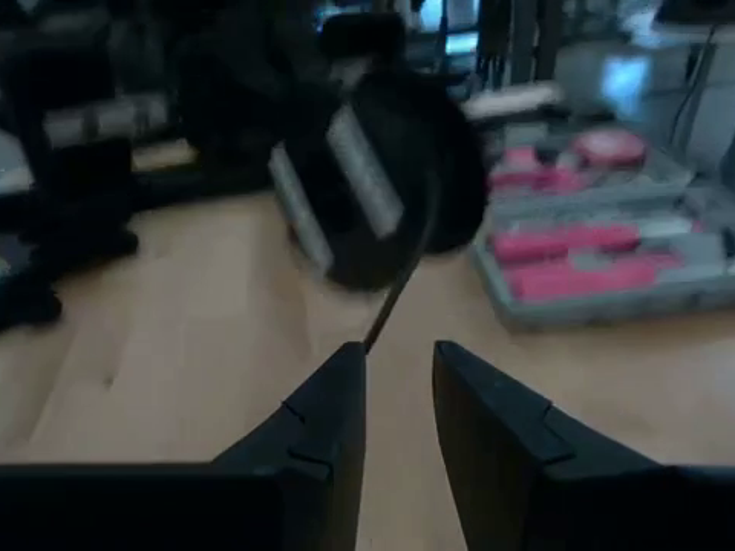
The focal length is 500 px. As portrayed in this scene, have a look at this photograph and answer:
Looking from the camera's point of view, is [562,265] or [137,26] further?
[562,265]

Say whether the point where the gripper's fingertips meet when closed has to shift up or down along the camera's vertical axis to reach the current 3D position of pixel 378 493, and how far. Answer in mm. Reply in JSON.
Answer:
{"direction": "down", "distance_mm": 90}

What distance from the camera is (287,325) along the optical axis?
0.35m

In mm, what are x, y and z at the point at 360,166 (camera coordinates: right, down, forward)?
(-2, -31, 143)

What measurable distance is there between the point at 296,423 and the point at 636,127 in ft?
1.80

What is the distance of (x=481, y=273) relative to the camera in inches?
14.32

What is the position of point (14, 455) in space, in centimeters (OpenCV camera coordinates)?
(-20.8, 10.6, 28.4)

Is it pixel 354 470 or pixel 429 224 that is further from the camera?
pixel 429 224

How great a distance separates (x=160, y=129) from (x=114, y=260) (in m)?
0.29

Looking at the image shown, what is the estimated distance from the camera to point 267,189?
0.53 meters

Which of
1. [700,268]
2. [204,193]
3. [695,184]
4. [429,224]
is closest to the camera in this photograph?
[429,224]

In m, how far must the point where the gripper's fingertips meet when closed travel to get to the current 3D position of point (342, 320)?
0.25

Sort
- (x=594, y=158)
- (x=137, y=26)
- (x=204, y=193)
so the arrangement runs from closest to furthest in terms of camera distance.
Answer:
(x=137, y=26), (x=594, y=158), (x=204, y=193)

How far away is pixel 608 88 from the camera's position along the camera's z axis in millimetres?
2788

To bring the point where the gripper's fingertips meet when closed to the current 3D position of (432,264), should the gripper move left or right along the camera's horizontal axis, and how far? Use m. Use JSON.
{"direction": "right", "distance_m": 0.044}

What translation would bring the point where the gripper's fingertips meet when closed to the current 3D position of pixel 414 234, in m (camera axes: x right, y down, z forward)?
(0.006, -0.030, 0.030)

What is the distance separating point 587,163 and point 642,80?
2862mm

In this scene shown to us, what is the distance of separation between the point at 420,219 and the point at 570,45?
355.6cm

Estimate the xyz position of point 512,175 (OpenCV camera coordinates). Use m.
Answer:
(0.130, -0.091, 0.455)

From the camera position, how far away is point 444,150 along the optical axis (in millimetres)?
143

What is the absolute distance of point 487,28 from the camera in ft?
8.15

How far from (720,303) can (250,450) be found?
0.36 m

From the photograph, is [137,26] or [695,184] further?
[695,184]

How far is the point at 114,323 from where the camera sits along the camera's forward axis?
37.4 cm

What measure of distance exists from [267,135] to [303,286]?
19.9 centimetres

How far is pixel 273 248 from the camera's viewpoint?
43.6 cm

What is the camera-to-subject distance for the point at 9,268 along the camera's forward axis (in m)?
0.40
